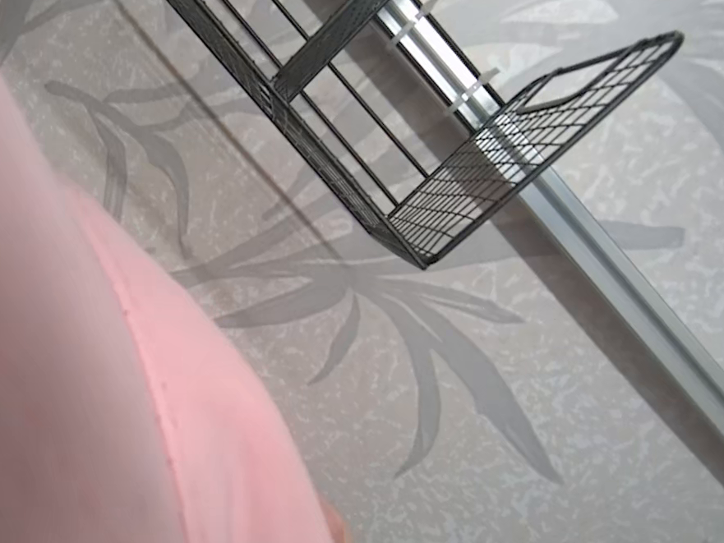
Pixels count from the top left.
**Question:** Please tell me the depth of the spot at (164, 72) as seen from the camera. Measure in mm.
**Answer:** About 502 mm.

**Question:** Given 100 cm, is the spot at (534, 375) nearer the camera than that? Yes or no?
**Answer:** Yes.

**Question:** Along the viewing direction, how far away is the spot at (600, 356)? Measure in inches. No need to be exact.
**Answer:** About 23 in.

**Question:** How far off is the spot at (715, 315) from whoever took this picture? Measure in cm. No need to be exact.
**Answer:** About 58 cm.

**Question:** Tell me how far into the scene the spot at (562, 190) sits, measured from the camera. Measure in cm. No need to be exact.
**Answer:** About 51 cm.

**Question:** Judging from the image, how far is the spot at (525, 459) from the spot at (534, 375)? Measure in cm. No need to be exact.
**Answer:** About 8 cm.

